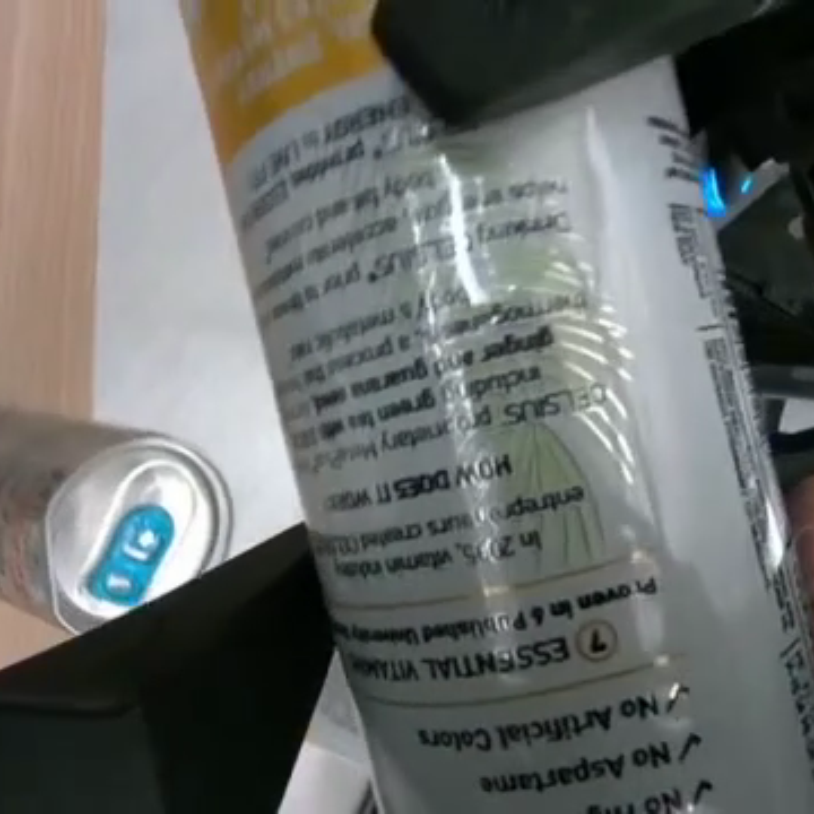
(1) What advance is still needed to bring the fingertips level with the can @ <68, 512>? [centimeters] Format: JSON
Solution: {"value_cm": 5.2}
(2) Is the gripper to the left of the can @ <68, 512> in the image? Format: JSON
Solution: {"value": false}
